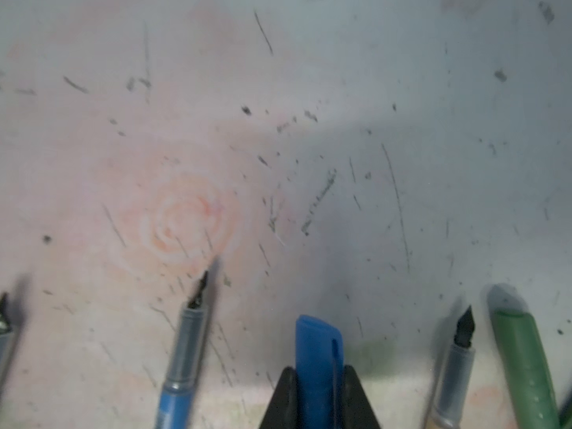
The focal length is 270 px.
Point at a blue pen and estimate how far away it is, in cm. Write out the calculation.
Pixel: (179, 360)
Edges: (171, 356), (201, 363)
Span in pixels = √((201 − 171)² + (363 − 356)²) = 31 px
True span ≈ 1.2 cm
Distance from the camera = focal length × true span ÷ span in pixels = 270 × 1.2 ÷ 31 = 10.5 cm
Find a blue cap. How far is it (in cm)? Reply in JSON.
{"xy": [317, 348], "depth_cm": 8.8}
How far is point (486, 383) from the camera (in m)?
0.114
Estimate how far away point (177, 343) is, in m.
0.105
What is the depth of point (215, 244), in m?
0.111
